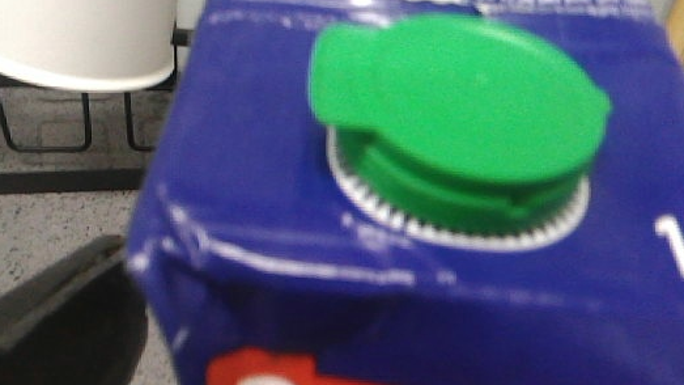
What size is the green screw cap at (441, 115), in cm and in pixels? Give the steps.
Actual span ≈ 3.2 cm
Opposite edges: (310, 74), (591, 163)
Apparent span = √((591 - 310)² + (163 - 74)²) = 295 px
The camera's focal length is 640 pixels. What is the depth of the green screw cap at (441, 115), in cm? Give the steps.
Depth = focal length × actual span / apparent span = 640 × 3.2 / 295 = 6.9 cm
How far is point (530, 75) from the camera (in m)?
0.075
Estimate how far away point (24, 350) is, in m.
0.071
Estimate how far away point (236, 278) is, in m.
0.063
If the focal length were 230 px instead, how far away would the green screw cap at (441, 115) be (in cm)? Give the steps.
Depth = focal length × actual span / apparent span = 230 × 3.2 / 295 = 2.5 cm
